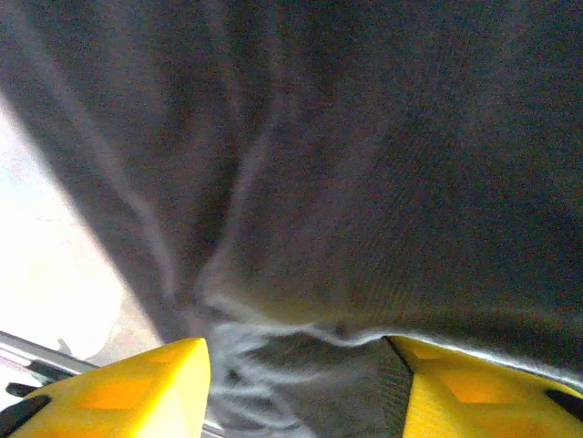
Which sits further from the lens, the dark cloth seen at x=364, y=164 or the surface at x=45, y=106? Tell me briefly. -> The surface at x=45, y=106.
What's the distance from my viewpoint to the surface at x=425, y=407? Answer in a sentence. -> That's 2.5 inches.
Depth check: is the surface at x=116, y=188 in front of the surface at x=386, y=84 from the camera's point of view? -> No
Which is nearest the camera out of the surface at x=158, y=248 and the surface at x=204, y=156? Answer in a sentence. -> Pretty sure it's the surface at x=204, y=156.
